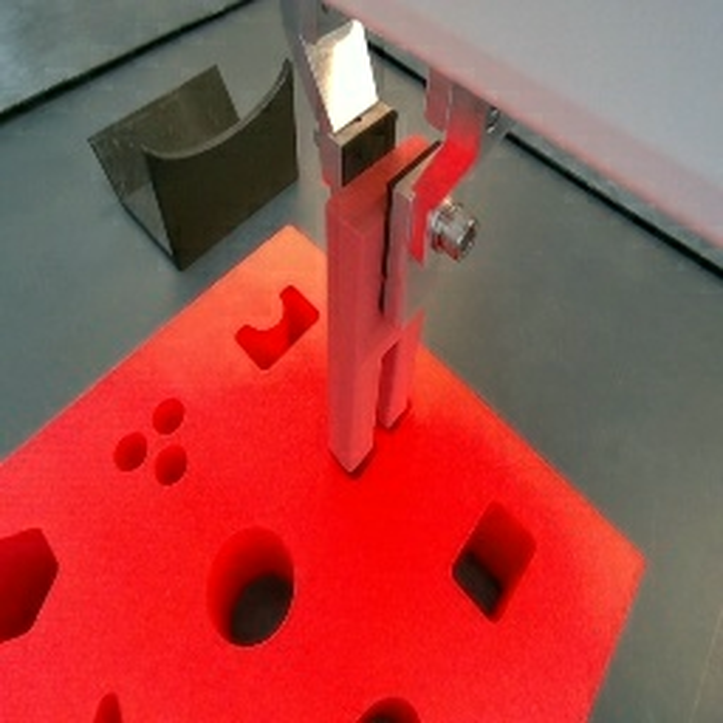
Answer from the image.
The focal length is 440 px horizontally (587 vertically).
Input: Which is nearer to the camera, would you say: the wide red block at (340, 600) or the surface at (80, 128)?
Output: the wide red block at (340, 600)
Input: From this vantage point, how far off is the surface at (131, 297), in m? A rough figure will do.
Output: 0.31 m
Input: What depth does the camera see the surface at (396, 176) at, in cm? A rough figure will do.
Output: 12 cm
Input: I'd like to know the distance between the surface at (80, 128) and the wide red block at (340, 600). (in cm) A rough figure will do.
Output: 40 cm
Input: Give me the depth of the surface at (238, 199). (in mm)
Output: 333 mm
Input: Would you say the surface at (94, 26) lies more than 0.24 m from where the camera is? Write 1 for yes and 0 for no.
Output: 1
